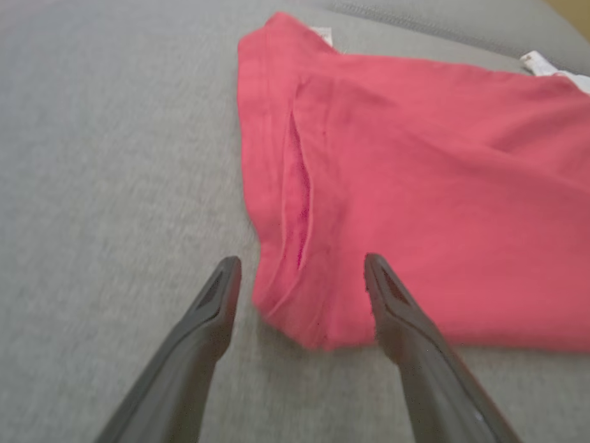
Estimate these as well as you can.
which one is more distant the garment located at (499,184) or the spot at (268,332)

garment located at (499,184)

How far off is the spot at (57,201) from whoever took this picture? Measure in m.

0.130

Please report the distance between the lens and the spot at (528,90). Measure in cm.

23.2

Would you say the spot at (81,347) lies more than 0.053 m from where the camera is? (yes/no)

yes

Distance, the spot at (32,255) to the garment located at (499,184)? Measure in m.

0.208

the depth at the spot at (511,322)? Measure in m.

0.119

